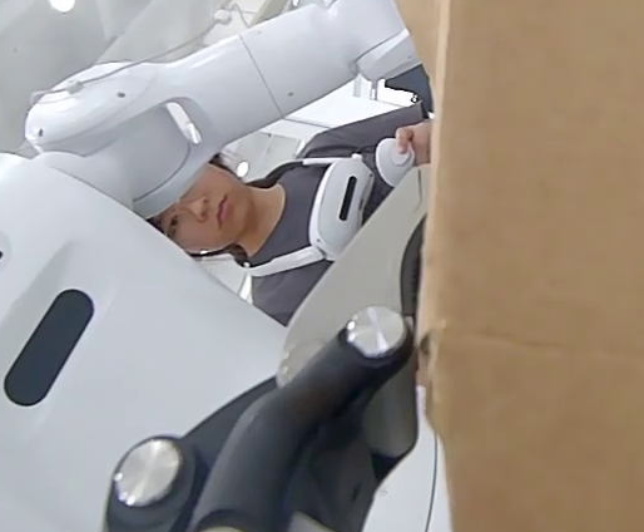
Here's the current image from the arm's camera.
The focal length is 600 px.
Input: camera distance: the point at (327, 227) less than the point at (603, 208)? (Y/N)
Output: N
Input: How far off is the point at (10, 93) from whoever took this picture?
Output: About 5099 mm.
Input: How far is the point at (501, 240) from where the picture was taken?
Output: Depth: 66 mm.
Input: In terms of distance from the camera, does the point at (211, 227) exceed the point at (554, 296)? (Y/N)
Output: Y
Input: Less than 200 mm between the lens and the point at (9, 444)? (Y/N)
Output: N
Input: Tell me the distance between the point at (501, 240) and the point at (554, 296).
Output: Roughly 9 mm in a straight line.
